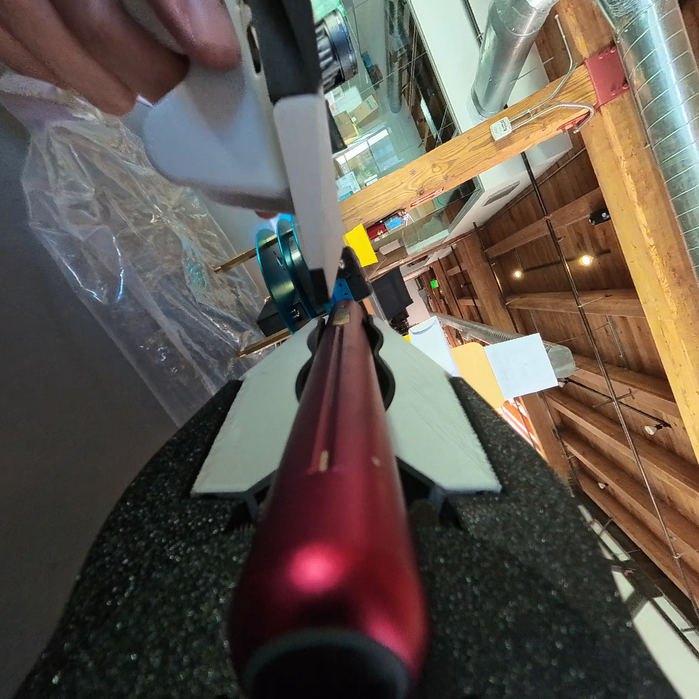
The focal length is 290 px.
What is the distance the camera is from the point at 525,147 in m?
2.402

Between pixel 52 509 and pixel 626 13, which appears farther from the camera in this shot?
pixel 626 13

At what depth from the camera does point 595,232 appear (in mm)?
3681

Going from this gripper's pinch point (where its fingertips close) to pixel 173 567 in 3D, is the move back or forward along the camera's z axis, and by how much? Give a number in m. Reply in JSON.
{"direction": "back", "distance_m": 0.104}

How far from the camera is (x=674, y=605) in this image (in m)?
4.671

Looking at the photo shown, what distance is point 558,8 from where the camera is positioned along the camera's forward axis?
7.066ft

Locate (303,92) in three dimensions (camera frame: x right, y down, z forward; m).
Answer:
(-0.013, -0.071, 0.081)

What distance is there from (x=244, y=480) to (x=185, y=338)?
125 mm

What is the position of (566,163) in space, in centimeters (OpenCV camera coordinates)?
(272.1, -233.7, 368.1)

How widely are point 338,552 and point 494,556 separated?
0.028 m

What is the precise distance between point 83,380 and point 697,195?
119.14 inches

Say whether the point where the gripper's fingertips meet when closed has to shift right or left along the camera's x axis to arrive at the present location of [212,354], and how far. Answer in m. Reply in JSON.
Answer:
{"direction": "left", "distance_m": 0.083}

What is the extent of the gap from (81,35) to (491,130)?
114.60 inches

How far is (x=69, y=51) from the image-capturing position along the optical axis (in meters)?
0.097

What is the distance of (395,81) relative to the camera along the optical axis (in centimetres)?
385.5

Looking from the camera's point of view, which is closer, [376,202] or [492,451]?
[492,451]

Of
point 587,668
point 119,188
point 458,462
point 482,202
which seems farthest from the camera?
point 482,202

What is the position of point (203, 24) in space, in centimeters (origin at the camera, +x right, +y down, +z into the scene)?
(-4.0, -8.8, 8.0)

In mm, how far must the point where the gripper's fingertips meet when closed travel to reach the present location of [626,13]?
3106

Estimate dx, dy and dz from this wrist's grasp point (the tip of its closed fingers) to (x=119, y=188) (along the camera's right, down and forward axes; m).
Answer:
(-0.127, -0.075, 0.011)

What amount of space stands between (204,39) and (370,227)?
279.2 centimetres

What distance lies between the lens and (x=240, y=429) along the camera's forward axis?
77mm

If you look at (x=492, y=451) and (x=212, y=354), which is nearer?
(x=492, y=451)

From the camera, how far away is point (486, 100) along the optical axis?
313.4cm

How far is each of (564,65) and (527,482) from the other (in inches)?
178.54

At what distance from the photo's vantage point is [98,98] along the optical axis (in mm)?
113

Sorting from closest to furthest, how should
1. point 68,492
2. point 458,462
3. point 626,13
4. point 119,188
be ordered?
1. point 458,462
2. point 68,492
3. point 119,188
4. point 626,13
